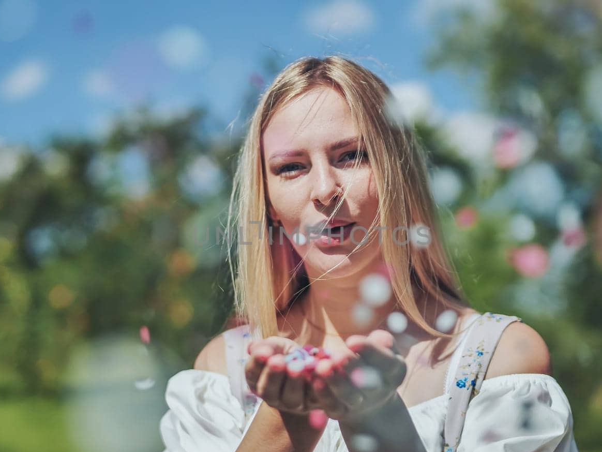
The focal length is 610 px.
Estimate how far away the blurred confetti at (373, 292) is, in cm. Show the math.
Endpoints: (375, 273), (375, 306)
Physical size ~ 3.8 cm
Size in pixels = 306 - 273 = 33 px
Depth = focal length * physical size / size in pixels = 610 * 3.8 / 33 = 70.2 cm
